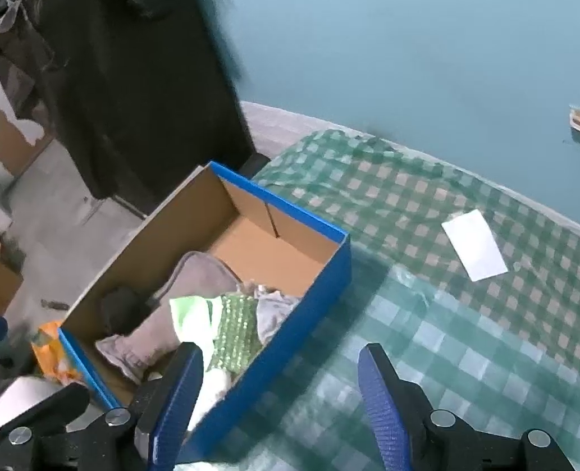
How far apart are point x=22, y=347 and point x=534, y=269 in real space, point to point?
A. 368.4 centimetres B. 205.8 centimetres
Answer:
B. 205.8 centimetres
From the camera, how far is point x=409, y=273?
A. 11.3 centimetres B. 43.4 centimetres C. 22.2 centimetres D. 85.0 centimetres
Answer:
B. 43.4 centimetres
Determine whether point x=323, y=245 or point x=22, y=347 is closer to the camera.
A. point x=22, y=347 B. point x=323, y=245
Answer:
B. point x=323, y=245
